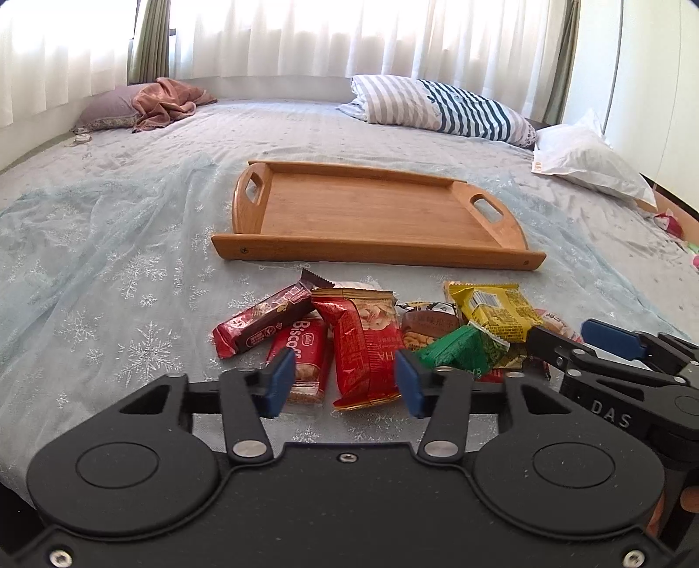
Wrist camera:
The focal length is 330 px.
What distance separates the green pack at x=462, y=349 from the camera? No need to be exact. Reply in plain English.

The depth of the green pack at x=462, y=349 is 0.20 meters.

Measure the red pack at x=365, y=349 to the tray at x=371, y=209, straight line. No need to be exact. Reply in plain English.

As the crow flies, the red pack at x=365, y=349 to the tray at x=371, y=209 is 0.26 meters.

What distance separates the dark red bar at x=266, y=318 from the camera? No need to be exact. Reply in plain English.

As far as I can tell, the dark red bar at x=266, y=318 is 0.22 meters from the camera.

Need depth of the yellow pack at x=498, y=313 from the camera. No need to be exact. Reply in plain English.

From where the picture was taken, the yellow pack at x=498, y=313 is about 0.24 meters away.

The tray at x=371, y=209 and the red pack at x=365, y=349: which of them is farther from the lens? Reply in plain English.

Between the tray at x=371, y=209 and the red pack at x=365, y=349, the one lying at greater depth is the tray.

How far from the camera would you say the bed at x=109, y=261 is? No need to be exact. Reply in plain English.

The distance from the camera to the bed at x=109, y=261 comes out to 0.26 meters.

